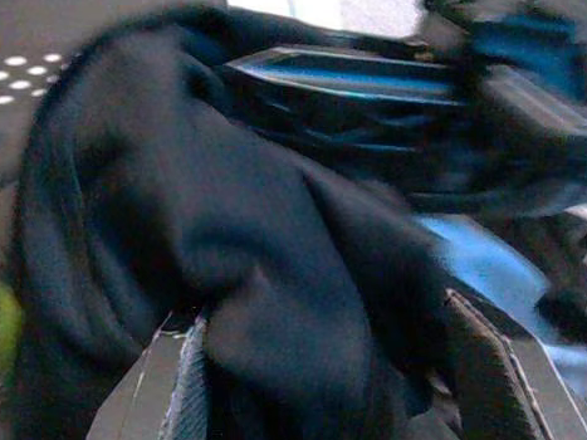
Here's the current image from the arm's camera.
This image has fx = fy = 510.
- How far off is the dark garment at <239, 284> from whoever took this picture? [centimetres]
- Looks like 9.2 cm.
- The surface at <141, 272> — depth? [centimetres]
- 9.5 cm.
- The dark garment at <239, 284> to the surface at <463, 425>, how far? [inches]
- Just about 1.8 in.
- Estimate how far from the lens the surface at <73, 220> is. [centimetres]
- 10.0 cm, roughly.
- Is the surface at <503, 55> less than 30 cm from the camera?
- yes
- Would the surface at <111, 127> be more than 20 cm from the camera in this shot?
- no
